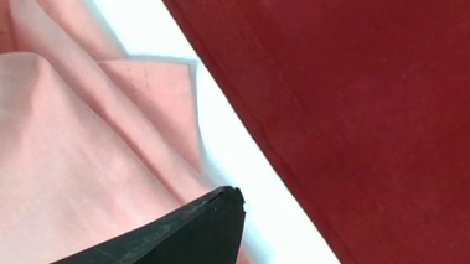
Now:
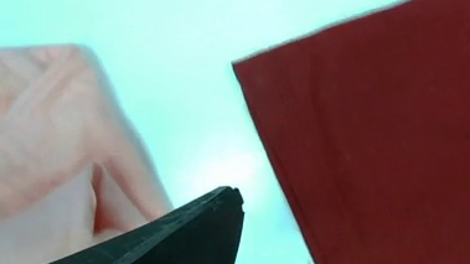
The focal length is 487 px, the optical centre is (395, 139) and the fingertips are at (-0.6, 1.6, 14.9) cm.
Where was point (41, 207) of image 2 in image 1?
out of view
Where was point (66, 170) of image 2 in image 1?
out of view
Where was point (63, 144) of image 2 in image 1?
out of view
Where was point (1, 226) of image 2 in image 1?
out of view
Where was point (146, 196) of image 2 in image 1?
[73, 15]
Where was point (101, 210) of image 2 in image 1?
[13, 28]
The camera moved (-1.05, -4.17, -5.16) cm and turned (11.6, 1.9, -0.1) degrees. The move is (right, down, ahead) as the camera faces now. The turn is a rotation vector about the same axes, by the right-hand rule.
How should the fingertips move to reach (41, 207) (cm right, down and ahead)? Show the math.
In image 1: out of view, so can't triangulate
Estimated depth ≈ 23.5 cm
Right of the camera ≈ -17.3 cm
Down from the camera ≈ 3.3 cm
From the fingertips = (right, down, depth) - fingertips = (-17.3, 3.3, 23.5) - (-0.6, 1.6, 14.9) = (-16.7, 1.7, 8.6) cm
Would the fingertips close on that exact spot? no
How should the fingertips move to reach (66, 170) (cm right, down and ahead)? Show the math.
In image 1: out of view, so can't triangulate
Estimated depth ≈ 25.3 cm
Right of the camera ≈ -17.3 cm
Down from the camera ≈ 1.6 cm
From the fingertips = (right, down, depth) - fingertips = (-17.3, 1.6, 25.3) - (-0.6, 1.6, 14.9) = (-16.7, 0.0, 10.4) cm
Would the fingertips close on that exact spot? no
